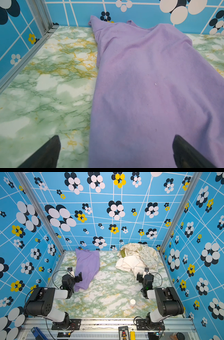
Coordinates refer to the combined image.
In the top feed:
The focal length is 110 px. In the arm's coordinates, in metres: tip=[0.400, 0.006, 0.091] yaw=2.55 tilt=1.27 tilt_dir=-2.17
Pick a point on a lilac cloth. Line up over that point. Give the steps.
Lilac cloth: pixel (157, 95)
Where the gripper would land: (113, 162)
Gap right in the picture ≈ 0.075 m
Gap up in the picture ≈ 0.084 m
Picture right, in the arm's axes = (cos(yaw), sin(yaw)) = (cos(2.55), sin(2.55)) = (-0.830, 0.558)
Picture up, in the arm's axes = (-sin(yaw), cos(yaw)) = (-0.558, -0.830)
Move = gap right × picture right + gap up × picture up = 0.075 × (-0.830, 0.558) + 0.084 × (-0.558, -0.830) = (-0.109, -0.028) m
Target = tip + move = (0.400, 0.006) + (-0.109, -0.028) = (0.291, -0.022) m
Length of the move = √((-0.109)² + (-0.028)²) = 0.113 m
Lined up already (within 0.02 m)? 0.113 ≥ 0.02, so no
